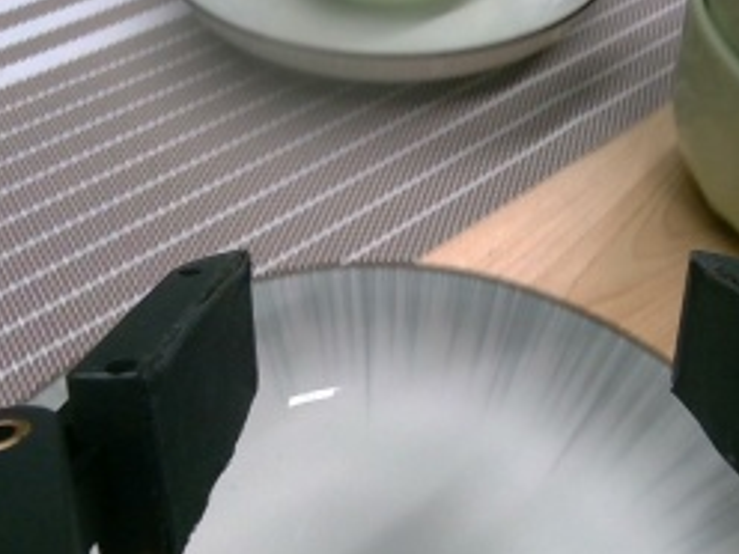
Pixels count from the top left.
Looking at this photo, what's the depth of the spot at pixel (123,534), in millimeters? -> 72 millimeters
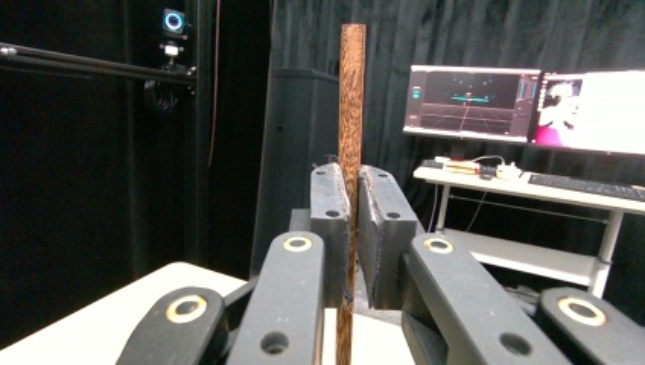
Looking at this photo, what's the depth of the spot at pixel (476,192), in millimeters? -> 1840 millimeters
